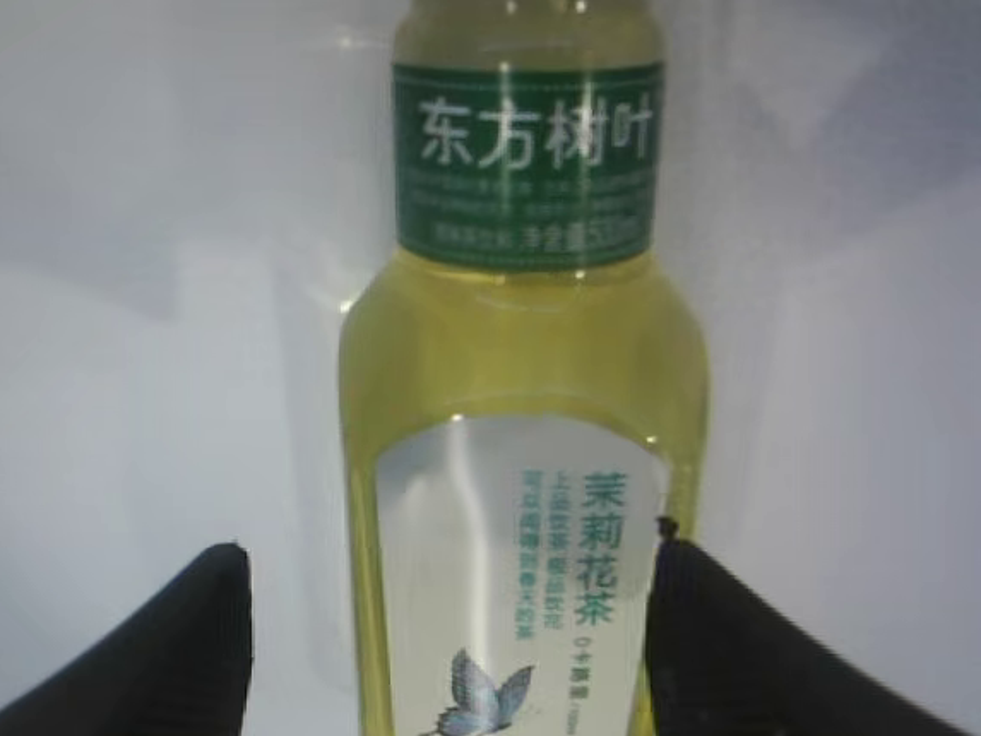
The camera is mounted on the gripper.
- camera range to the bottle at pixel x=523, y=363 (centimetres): 12.0
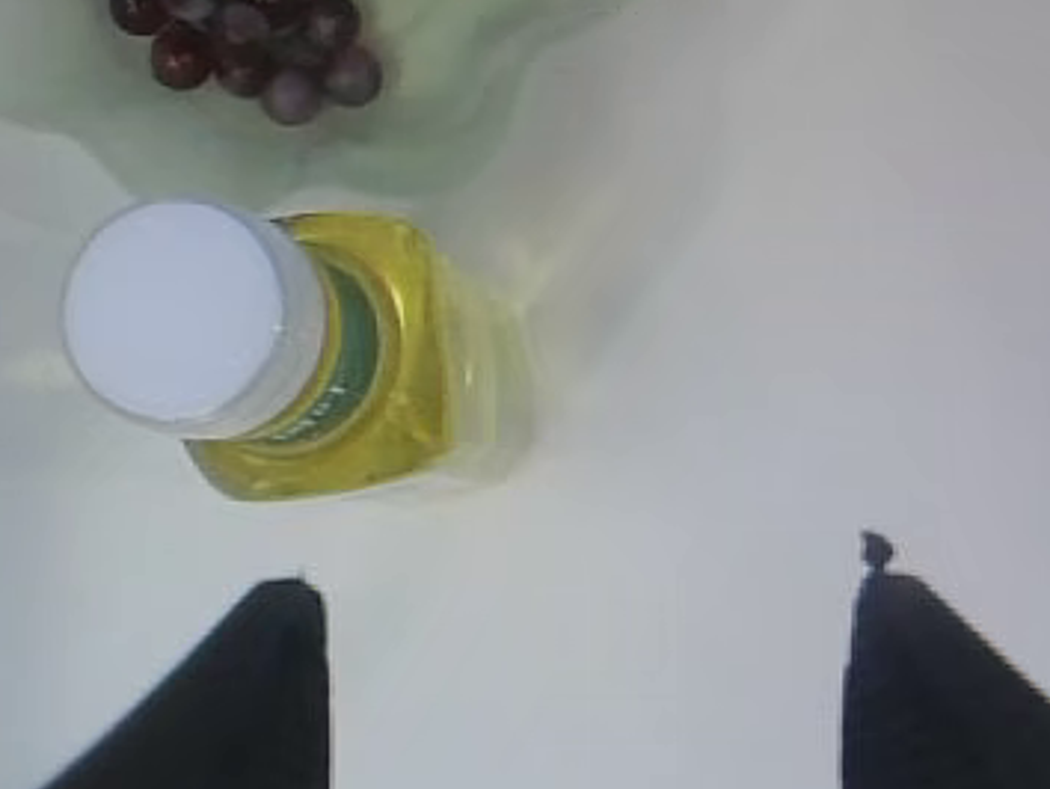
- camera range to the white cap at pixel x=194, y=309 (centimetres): 24.2
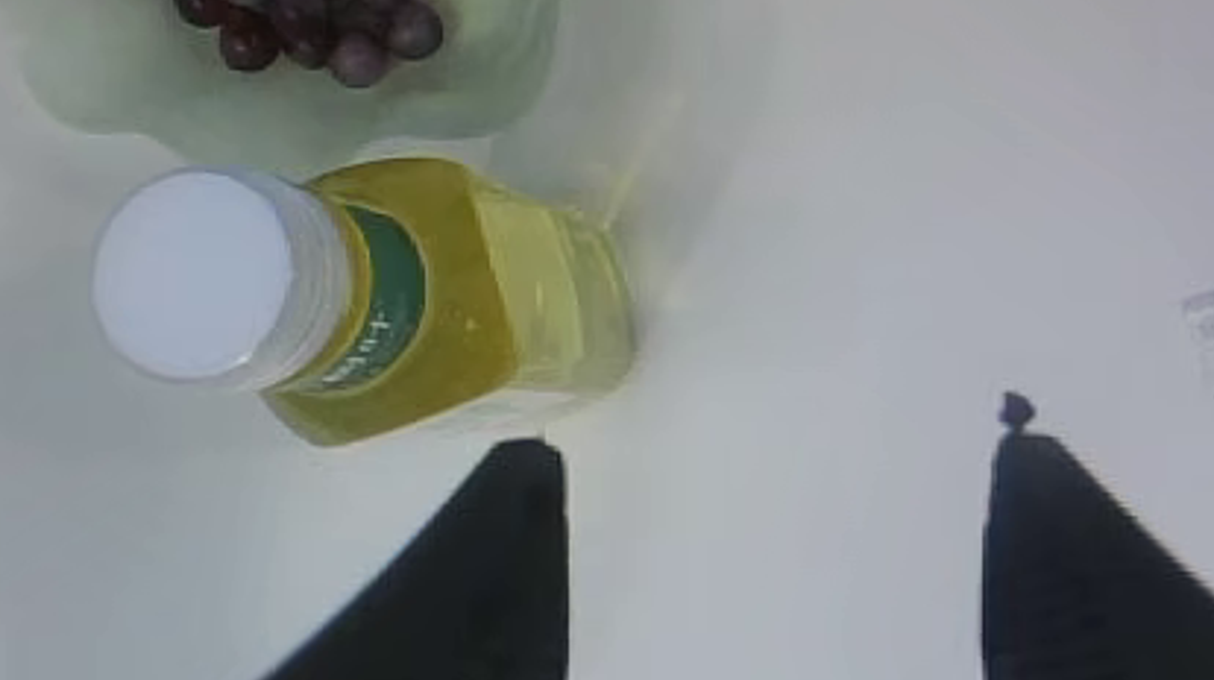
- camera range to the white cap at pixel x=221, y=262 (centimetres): 25.6
